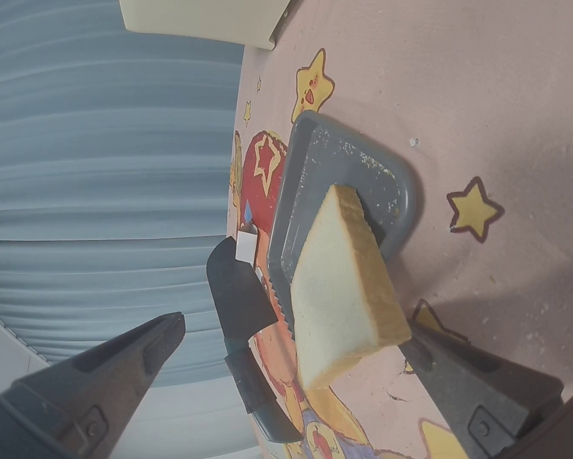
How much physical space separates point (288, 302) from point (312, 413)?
12.3cm

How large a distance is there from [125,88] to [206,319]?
68.91 inches

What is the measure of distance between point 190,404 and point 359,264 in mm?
3940

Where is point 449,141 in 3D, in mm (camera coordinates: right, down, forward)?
(57, -30, 63)

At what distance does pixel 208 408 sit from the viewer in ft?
8.883

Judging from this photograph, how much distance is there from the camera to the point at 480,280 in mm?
58

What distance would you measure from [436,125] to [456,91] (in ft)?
0.048

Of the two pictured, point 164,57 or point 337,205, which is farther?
point 164,57

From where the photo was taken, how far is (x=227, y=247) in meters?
0.330

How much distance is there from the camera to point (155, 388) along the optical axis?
261.1 centimetres

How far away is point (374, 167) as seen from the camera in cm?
9.5

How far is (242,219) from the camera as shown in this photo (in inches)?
15.02

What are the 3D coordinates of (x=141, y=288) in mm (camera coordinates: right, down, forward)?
(-933, 395, 1274)

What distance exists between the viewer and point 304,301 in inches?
5.05

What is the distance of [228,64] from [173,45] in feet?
0.705

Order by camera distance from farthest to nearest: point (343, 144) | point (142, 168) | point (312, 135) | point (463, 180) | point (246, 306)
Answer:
point (142, 168) > point (246, 306) > point (312, 135) > point (343, 144) > point (463, 180)

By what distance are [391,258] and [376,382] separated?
0.243ft

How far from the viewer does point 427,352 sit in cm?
6.9

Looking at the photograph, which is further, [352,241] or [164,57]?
[164,57]

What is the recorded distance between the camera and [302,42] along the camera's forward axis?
0.142 meters

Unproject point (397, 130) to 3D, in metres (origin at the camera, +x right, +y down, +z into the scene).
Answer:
(0.048, -0.042, 0.083)

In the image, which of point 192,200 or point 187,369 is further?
point 187,369

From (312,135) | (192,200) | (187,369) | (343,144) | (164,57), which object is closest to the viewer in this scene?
(343,144)
